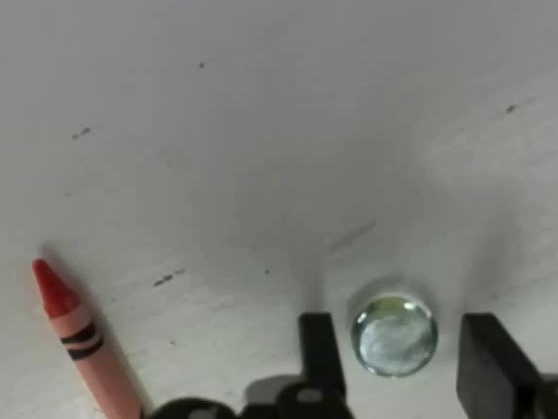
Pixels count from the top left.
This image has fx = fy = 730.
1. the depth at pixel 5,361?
176 millimetres
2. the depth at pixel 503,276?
173 millimetres
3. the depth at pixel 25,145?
162 millimetres
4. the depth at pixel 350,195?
167 millimetres
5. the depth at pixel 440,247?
171 millimetres
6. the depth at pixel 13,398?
179 millimetres
